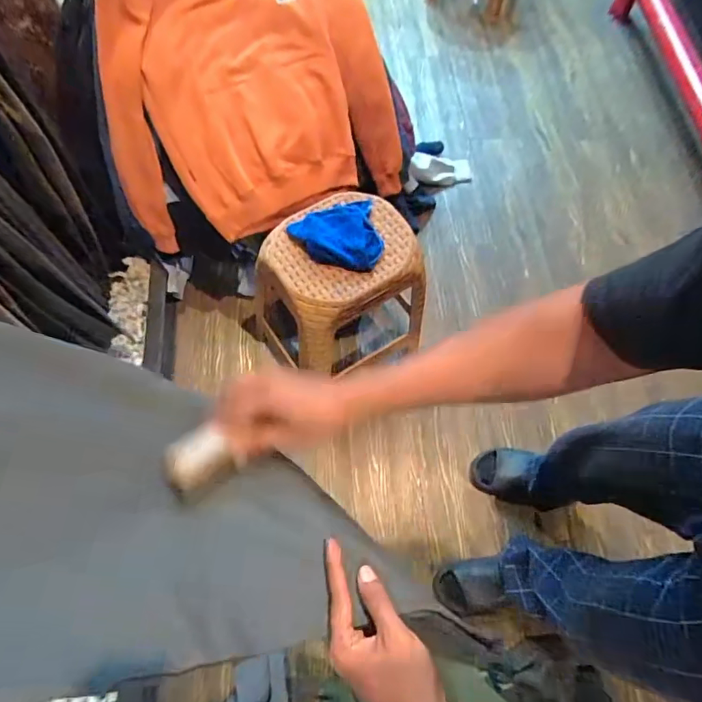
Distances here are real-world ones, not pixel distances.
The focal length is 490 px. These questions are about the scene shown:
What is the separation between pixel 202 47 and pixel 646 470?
3.929 feet

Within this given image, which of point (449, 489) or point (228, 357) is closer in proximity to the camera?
point (449, 489)

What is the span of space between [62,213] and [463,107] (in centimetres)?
145.3

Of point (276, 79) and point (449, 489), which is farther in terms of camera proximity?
point (449, 489)

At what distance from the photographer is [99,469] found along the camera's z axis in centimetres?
43.0

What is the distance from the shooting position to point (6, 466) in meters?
0.40

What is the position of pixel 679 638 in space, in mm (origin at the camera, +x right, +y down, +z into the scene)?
(405, 355, 601)

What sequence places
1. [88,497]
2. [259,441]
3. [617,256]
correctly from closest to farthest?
[88,497], [259,441], [617,256]

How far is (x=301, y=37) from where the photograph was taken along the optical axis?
105.3 centimetres

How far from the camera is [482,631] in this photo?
1115 mm

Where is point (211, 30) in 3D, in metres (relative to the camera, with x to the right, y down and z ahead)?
(-0.301, -0.691, 1.051)

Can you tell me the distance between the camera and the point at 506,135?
5.895 ft

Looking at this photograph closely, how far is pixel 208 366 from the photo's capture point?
1424 mm

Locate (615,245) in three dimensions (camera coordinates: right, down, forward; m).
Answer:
(0.922, -0.366, 1.697)

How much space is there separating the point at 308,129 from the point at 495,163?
0.91 meters

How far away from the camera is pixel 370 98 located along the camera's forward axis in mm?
1231

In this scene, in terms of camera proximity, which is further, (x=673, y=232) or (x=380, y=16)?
(x=380, y=16)

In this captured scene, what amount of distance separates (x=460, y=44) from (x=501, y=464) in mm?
1692

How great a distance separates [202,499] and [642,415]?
664 millimetres

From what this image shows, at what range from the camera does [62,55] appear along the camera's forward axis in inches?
45.67

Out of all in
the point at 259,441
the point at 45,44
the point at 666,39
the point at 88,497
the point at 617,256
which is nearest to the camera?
the point at 88,497

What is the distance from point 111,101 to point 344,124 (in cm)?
52.9

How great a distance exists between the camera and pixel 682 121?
1932 millimetres
